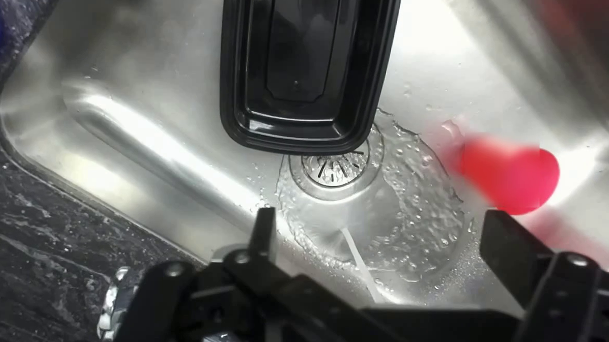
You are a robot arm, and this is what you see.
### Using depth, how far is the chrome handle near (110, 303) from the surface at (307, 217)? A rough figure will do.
23 centimeters.

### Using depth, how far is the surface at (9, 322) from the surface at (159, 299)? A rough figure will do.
29 centimeters.

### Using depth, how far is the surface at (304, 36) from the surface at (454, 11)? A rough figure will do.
16 centimeters.

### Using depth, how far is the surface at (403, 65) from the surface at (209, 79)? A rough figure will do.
21 centimeters.

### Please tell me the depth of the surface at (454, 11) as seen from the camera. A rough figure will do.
40 centimeters.

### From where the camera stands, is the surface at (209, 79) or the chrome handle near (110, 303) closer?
The chrome handle near (110, 303).

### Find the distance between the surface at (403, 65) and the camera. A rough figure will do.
41 centimeters.

